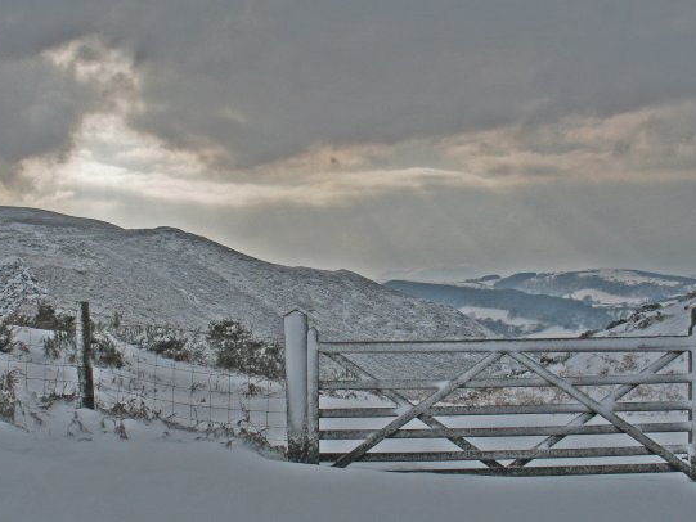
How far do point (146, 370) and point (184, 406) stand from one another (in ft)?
8.56

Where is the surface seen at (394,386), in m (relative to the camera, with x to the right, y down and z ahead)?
(0.48, 1.30, 9.18)

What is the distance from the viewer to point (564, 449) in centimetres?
944

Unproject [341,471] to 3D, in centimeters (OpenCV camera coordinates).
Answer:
(-7, 213, 894)

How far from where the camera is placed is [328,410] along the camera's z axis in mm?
9014

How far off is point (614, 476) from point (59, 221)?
1289 inches

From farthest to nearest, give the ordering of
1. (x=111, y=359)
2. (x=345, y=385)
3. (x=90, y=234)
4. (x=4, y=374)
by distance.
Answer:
(x=90, y=234) → (x=111, y=359) → (x=4, y=374) → (x=345, y=385)

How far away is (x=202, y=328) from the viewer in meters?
25.2

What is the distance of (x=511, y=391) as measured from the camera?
21764 mm

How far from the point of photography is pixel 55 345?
15308 mm

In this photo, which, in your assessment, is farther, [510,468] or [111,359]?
[111,359]

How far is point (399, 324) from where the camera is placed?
31251 mm

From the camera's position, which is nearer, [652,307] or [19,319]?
[19,319]

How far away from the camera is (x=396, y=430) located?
30.1 feet

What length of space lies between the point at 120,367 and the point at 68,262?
1277cm

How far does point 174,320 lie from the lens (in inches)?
991

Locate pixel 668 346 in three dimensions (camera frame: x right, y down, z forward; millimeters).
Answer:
(3312, 887, 9397)

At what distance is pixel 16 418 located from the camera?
959 cm

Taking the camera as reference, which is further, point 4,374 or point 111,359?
point 111,359

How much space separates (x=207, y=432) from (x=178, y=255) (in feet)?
77.1

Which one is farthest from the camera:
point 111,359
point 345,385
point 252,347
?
point 252,347

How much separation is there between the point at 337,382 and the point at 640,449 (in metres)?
3.33

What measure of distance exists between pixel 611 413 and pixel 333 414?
2892 millimetres
